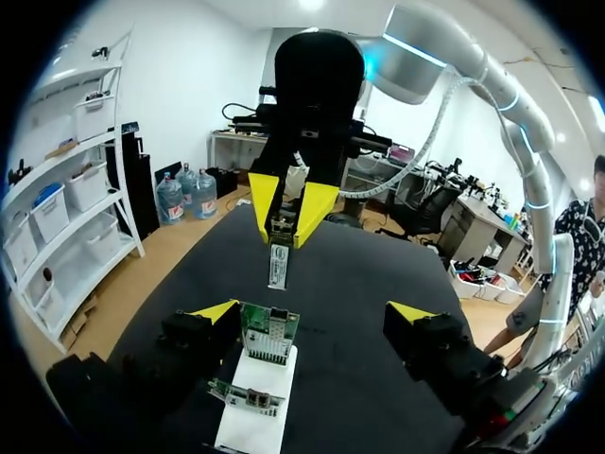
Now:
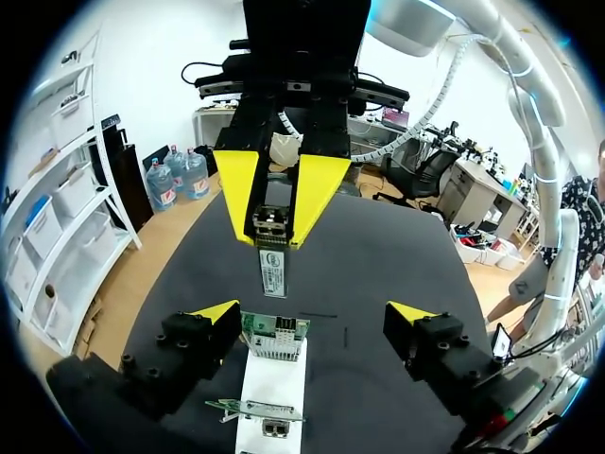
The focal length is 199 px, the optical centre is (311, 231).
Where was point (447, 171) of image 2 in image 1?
[449, 208]
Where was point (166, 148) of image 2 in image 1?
[179, 164]
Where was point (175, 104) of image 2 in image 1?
[192, 122]
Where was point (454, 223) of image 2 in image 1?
[453, 259]
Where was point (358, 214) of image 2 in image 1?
[358, 242]
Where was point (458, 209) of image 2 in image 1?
[458, 245]
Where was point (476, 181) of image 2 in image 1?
[477, 216]
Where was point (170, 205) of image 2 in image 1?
[177, 221]
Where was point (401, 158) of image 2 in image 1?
[405, 195]
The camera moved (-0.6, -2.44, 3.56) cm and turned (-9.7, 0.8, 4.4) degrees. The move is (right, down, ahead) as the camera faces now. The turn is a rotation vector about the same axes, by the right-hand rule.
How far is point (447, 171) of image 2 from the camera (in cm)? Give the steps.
In image 1: (449, 208)
Lens distortion: too large to triangulate
Estimated depth ≈ 164.5 cm
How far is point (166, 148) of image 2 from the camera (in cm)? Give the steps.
In image 1: (179, 164)
Lens distortion: too large to triangulate
Estimated depth ≈ 171.7 cm
